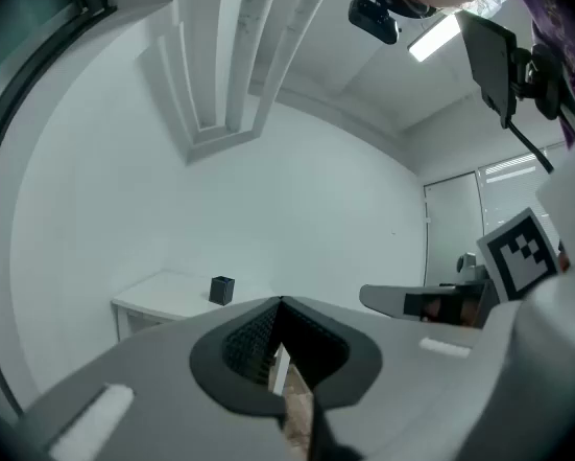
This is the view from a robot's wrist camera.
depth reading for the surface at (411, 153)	2.3m
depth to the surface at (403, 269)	1.8m
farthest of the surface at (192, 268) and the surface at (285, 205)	the surface at (285, 205)
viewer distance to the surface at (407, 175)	2.0m
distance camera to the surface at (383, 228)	1.7m
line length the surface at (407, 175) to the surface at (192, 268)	2.9m
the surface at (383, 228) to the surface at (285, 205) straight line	1.2m
